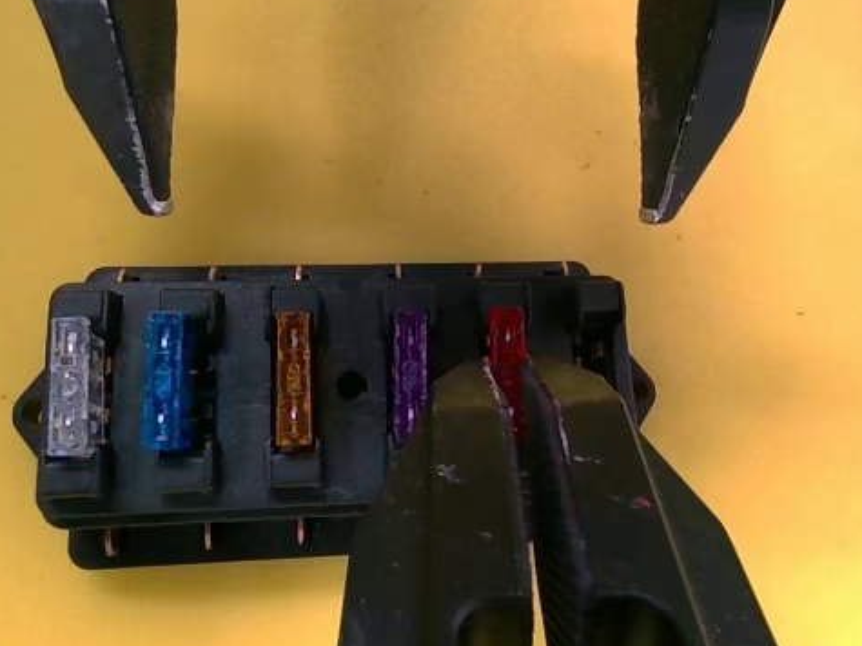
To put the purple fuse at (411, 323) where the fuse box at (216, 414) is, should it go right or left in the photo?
Left

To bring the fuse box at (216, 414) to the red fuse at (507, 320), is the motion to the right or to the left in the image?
Right

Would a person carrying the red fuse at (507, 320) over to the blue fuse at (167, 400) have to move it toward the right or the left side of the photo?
Left

